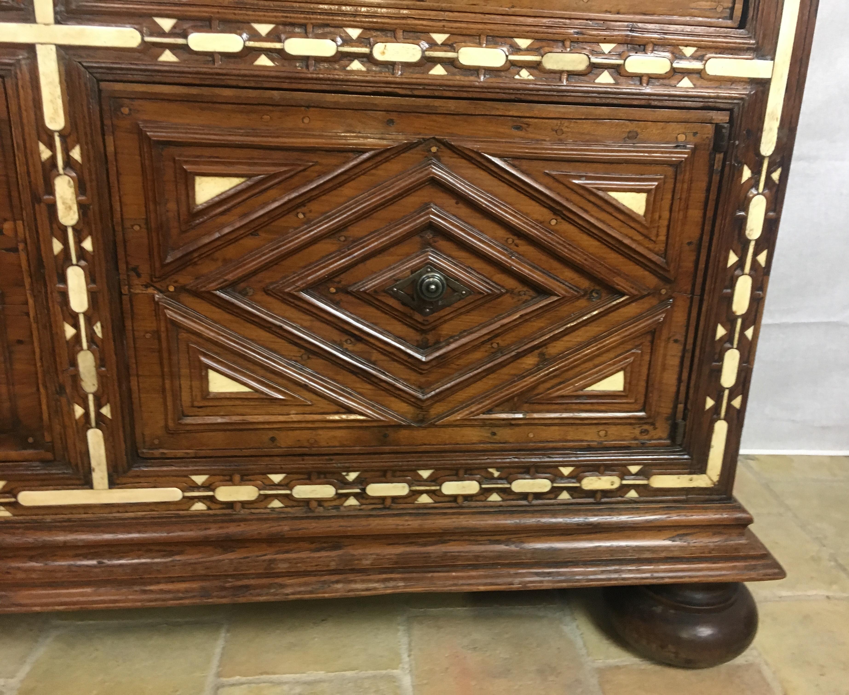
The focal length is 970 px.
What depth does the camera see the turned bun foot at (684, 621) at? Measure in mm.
I'd estimate 817 mm.
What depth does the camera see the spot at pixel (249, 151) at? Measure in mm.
I'd estimate 730 mm.
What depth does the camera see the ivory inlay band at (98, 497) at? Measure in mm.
I'd estimate 770 mm.
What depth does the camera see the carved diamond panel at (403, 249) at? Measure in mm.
I'd estimate 765 mm.
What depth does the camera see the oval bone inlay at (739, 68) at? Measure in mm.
I'd estimate 740 mm.
